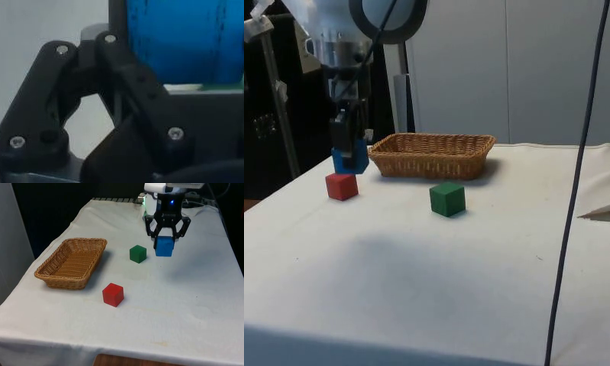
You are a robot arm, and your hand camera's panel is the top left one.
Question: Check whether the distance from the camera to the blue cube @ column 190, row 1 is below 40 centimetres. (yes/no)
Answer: Yes

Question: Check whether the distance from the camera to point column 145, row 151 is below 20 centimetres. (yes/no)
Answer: Yes

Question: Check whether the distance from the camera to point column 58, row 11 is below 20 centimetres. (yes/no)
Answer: No

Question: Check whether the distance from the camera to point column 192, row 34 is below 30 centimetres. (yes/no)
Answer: Yes

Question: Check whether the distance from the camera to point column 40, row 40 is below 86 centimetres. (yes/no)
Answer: Yes

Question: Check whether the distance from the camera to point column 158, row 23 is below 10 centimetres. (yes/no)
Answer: No

